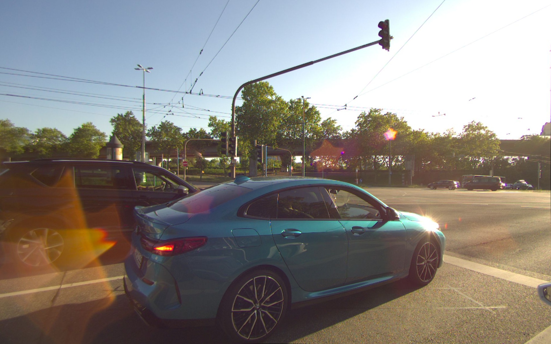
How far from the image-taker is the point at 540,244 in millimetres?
6326

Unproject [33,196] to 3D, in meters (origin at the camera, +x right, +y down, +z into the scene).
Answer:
(-3.66, 0.32, 4.24)

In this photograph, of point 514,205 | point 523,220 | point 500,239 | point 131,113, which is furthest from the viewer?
point 131,113

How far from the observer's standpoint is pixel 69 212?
14.4 feet

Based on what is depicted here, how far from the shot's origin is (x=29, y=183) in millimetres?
4299

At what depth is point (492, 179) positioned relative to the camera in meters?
42.7

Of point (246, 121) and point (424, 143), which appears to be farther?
point (424, 143)

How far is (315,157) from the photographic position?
256 feet

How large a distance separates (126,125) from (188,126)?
19779 millimetres

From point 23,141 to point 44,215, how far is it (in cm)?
10169

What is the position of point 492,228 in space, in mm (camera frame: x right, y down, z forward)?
(6280, 1521, 8269)

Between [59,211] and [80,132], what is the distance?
8414cm

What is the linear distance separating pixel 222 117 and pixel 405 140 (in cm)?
4200

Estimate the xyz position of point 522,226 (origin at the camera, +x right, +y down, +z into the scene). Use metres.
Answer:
(7.34, 1.52, 8.48)

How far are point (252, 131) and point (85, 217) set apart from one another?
148 feet

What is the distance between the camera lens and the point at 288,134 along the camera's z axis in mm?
57800

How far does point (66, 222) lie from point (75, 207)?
0.24 meters

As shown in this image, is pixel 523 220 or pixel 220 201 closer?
pixel 220 201

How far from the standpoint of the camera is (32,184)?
14.1 ft

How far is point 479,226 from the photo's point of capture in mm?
8369

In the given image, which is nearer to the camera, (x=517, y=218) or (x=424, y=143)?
(x=517, y=218)

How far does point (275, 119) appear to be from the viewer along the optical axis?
154ft

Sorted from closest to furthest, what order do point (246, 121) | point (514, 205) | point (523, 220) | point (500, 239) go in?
point (500, 239) < point (523, 220) < point (514, 205) < point (246, 121)
